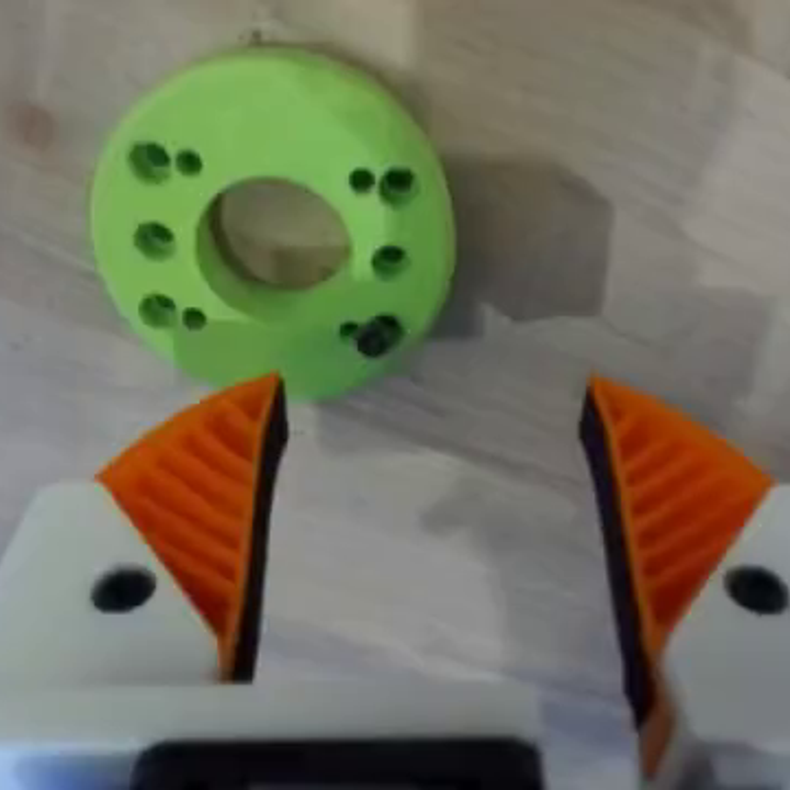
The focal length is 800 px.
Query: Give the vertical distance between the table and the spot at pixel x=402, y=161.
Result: 20 millimeters.
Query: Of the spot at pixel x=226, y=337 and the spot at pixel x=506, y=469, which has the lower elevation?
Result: The spot at pixel x=506, y=469.
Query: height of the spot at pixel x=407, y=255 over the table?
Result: 19 millimeters.
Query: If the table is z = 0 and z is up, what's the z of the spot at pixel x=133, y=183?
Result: 20 millimeters.
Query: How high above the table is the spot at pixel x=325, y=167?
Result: 20 millimeters.
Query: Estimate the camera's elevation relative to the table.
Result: 203 millimeters.
